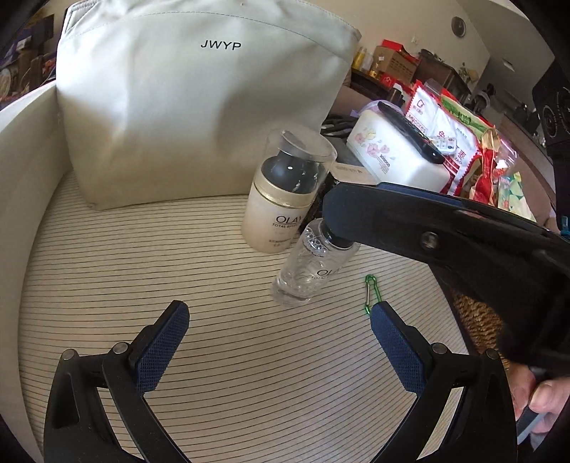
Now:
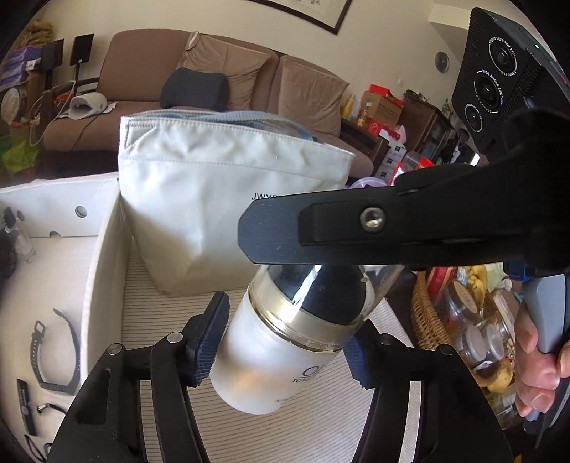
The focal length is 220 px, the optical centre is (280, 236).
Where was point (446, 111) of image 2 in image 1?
[463, 74]
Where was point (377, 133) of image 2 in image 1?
[391, 86]
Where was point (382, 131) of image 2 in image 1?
[395, 84]
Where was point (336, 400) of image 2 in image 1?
[322, 422]
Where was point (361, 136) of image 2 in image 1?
[373, 86]
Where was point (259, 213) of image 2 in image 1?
moved
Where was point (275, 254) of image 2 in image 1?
moved
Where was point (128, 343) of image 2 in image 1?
[24, 293]
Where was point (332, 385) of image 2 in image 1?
[318, 396]
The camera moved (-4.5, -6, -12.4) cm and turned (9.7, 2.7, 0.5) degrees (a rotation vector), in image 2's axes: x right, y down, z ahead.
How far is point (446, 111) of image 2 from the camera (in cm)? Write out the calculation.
Match in image 1: (463, 74)
Lens distortion: too large to triangulate
Depth by eye ~ 185.7 cm
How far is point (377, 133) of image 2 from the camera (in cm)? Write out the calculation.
Match in image 1: (391, 86)
Lens distortion: too large to triangulate
Depth by eye ~ 172.5 cm
